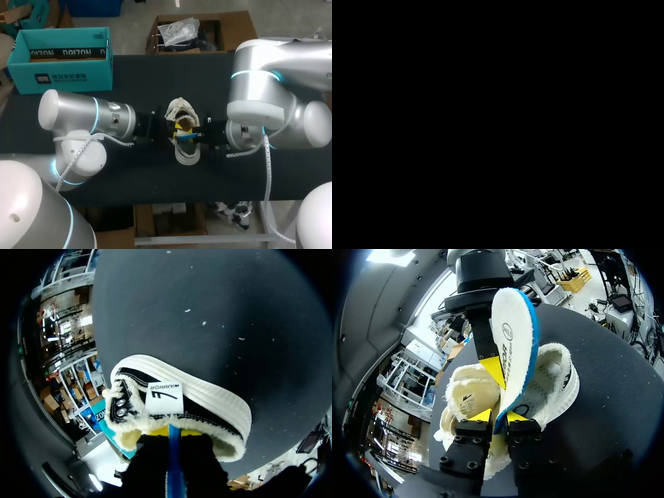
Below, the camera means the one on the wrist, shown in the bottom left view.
- camera-nearest of the spot at (x=170, y=458) and the black fleece-lined shoe near (x=197, y=404): the spot at (x=170, y=458)
- farther target (the spot at (x=131, y=456), the spot at (x=214, y=413)): the spot at (x=131, y=456)
- the spot at (x=85, y=340) distance from viewpoint: 187.9 cm
- the black fleece-lined shoe near (x=197, y=404) ↔ the spot at (x=170, y=458) distance: 5.4 cm
- the spot at (x=252, y=389) or the spot at (x=80, y=369) in front: the spot at (x=252, y=389)
- the spot at (x=252, y=389) to the spot at (x=214, y=413) straight line: 4.9 cm
- estimated depth of the spot at (x=222, y=381): 11.0 cm
